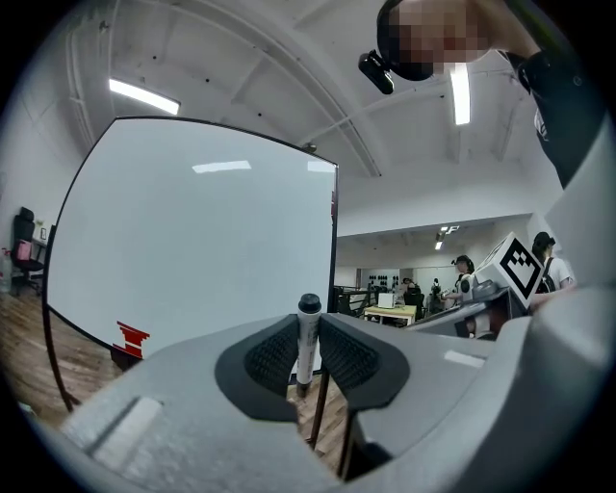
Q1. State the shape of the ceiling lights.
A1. Long, narrow strips

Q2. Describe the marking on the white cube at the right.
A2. A black-and-white square fiducial code

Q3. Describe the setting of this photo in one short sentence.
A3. It is a large indoor workspace with white walls, a wood-look floor and people in the background.

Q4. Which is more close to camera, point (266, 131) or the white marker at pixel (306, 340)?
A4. The white marker at pixel (306, 340)

